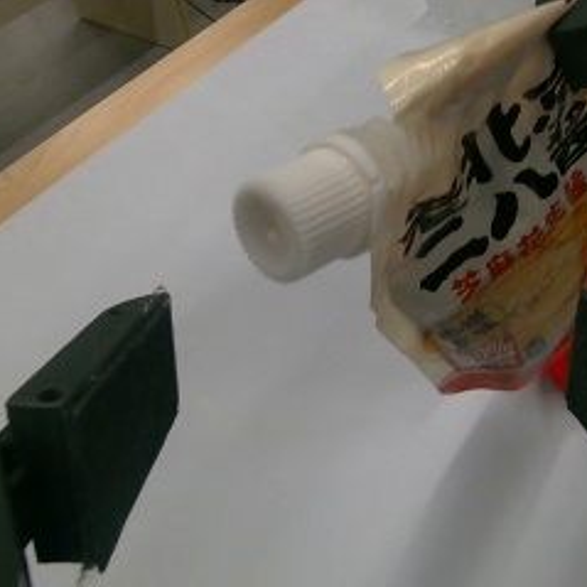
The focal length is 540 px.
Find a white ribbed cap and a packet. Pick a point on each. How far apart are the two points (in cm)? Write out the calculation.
White ribbed cap: at (303, 205), depth: about 8.9 cm
Packet: at (462, 187), depth: about 11.5 cm
Difference across the image: about 3.5 cm
Depth difference = 11.5 - 8.9 = 2.6 cm
Straight-line distance = sqrt(difference across the image^2 + depth difference^2) = sqrt(3.5^2 + 2.6^2) = 4.4 cm
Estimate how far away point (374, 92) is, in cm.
41.7
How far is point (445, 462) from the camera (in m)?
0.243
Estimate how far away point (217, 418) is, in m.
0.271
